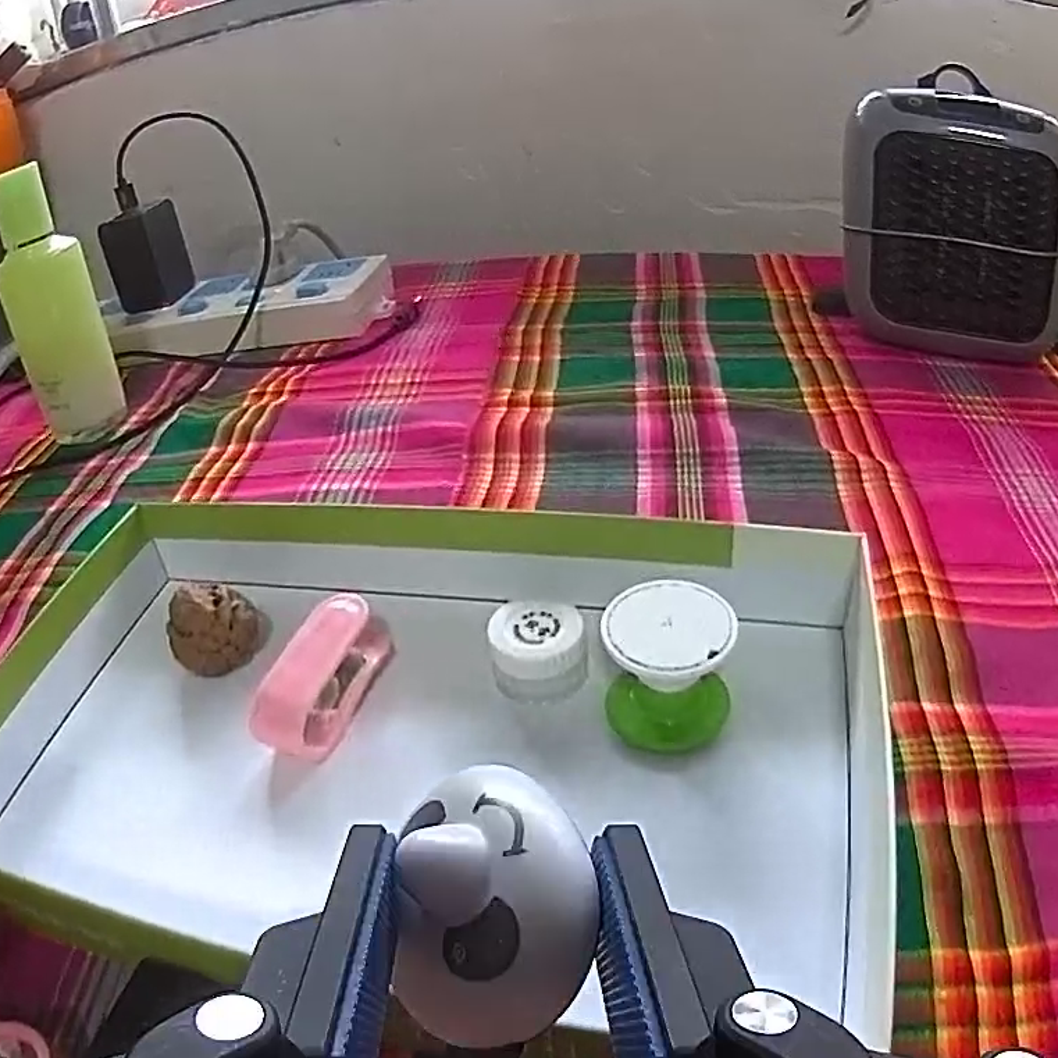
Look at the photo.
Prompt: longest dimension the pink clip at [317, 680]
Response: 4.8cm

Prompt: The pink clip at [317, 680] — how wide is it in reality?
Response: 2.7cm

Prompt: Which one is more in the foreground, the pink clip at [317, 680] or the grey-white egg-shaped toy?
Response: the grey-white egg-shaped toy

